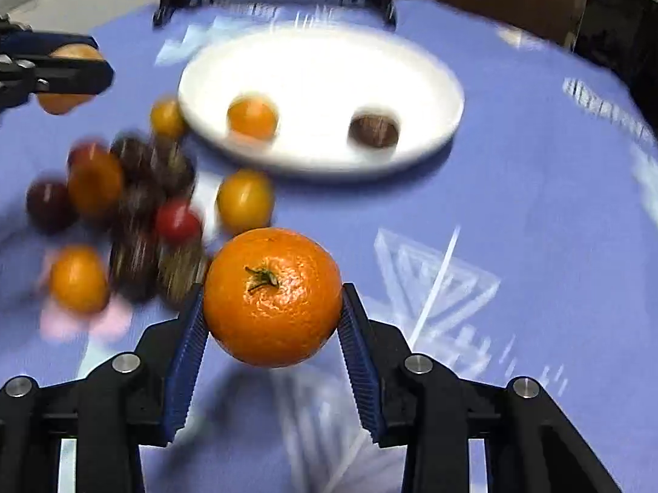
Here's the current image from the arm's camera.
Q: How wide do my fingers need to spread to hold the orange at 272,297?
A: It's about 4.2 centimetres across.
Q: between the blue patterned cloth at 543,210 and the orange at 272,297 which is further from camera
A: I think the blue patterned cloth.
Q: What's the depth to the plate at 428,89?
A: Estimated at 33.4 centimetres.
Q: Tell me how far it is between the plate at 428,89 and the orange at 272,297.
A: 31.0 centimetres or so.
